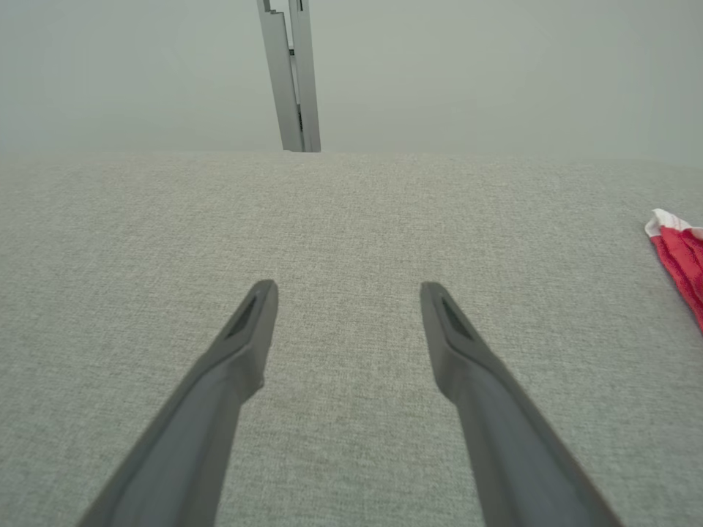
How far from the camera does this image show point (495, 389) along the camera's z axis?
7.1 cm

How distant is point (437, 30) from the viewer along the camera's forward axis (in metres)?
0.54

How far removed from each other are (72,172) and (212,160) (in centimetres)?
14.9

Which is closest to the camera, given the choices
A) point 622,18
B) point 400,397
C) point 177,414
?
point 177,414

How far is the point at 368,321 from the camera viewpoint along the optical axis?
19.6 centimetres

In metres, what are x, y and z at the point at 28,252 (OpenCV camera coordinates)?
(-0.238, -0.008, 0.252)

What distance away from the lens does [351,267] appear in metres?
0.23

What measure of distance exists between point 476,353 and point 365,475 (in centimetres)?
9.3

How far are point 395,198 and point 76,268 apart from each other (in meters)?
0.24

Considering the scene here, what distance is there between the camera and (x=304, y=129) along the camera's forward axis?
2.177 feet

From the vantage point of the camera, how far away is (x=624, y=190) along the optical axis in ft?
1.00

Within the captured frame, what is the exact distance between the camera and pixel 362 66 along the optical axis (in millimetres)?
584

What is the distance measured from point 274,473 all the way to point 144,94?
73.0 cm

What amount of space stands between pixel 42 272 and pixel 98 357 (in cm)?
10.3

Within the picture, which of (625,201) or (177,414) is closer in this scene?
(177,414)

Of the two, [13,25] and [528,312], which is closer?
[528,312]

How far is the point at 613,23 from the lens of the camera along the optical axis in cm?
51.3

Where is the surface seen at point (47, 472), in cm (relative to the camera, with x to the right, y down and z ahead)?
(-12.9, 8.9, 14.4)

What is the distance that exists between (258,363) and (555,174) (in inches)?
13.18

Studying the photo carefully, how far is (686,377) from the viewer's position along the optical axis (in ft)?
0.56

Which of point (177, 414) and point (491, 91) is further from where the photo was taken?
point (491, 91)

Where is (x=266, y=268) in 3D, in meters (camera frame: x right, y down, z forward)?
(-0.054, 0.003, 0.228)

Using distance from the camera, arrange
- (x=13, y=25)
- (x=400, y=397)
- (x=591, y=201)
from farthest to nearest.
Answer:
1. (x=13, y=25)
2. (x=591, y=201)
3. (x=400, y=397)
